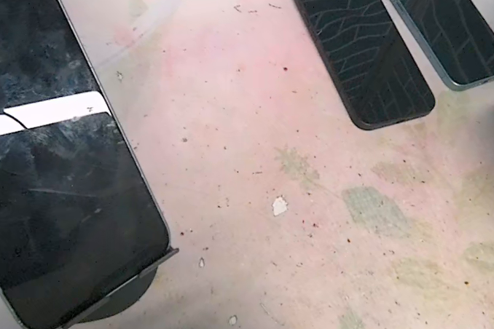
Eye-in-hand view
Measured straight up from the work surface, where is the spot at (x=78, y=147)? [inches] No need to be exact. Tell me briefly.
Its height is 4 inches.
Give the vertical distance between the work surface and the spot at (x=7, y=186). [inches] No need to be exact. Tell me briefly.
It's 3 inches up.
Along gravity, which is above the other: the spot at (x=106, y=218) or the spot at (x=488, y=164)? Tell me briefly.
It's the spot at (x=106, y=218).
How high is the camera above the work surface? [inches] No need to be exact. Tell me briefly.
The camera is at 11 inches.
